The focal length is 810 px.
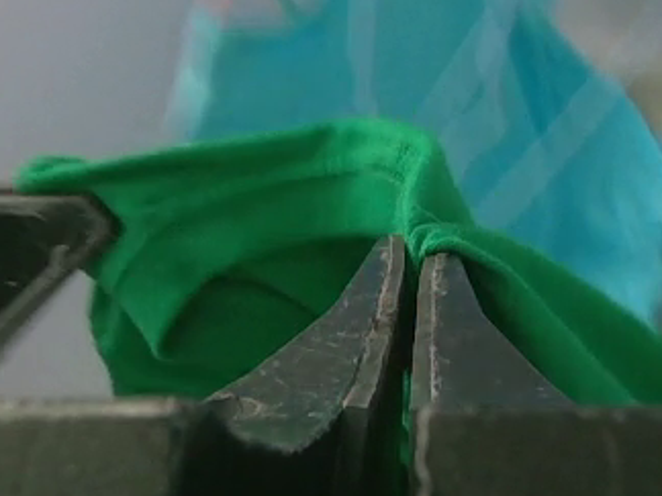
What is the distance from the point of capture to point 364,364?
89 mm

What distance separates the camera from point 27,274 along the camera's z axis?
0.24 m

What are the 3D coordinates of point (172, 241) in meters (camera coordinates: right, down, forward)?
(-0.044, -0.002, 0.236)

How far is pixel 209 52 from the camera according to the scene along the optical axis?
1.826ft

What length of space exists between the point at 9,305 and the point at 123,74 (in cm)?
60.6

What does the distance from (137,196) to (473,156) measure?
53.6 centimetres

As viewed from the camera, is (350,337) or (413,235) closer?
(350,337)

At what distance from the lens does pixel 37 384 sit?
2.690ft

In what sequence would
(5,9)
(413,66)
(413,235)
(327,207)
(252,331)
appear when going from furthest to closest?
(5,9) → (413,66) → (252,331) → (327,207) → (413,235)

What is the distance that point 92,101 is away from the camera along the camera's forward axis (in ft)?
2.62

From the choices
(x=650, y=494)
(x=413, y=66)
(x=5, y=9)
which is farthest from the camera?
(x=5, y=9)

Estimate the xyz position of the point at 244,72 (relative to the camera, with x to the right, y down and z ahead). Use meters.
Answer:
(-0.061, -0.125, 0.575)

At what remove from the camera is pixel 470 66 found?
28.42 inches

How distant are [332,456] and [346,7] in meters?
0.61

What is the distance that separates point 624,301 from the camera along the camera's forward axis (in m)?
0.67

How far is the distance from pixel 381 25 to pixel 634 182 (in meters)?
0.30

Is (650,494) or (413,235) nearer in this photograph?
(650,494)

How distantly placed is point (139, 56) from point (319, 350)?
772 mm

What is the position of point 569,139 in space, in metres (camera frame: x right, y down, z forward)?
(0.247, -0.112, 0.807)

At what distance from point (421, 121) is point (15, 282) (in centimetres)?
49.7

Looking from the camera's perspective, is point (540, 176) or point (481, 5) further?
point (540, 176)

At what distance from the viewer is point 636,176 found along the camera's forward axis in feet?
2.49

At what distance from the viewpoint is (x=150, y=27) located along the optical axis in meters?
0.81
